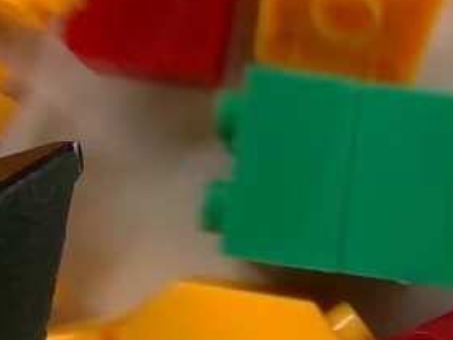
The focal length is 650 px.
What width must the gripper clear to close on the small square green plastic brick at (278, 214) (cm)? ~1.8 centimetres
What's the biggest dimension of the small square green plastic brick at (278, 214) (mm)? ~30 millimetres
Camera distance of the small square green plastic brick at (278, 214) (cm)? ~10.0 centimetres
